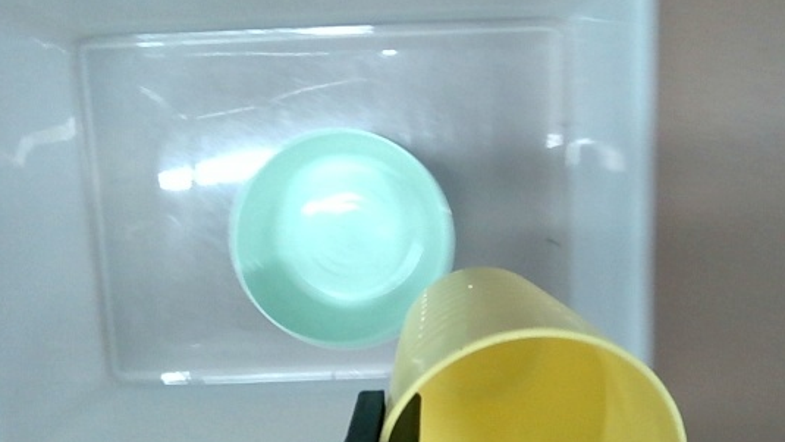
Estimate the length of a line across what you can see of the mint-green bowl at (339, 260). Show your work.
Actual span ~ 13.0 cm
Edges: (270, 320), (408, 152)
Apparent span = sqrt((408 - 270)**2 + (320 - 152)**2) = 217 px
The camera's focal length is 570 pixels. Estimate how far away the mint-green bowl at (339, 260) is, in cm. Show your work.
Distance from the camera = focal length * actual span / apparent span = 570 * 13.0 / 217 = 34.1 cm
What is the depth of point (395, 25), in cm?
33.7
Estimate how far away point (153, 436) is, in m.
0.30
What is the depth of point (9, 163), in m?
0.29
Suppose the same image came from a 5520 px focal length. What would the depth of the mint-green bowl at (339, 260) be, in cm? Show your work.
Distance from the camera = focal length * actual span / apparent span = 5520 * 13.0 / 217 = 330.7 cm
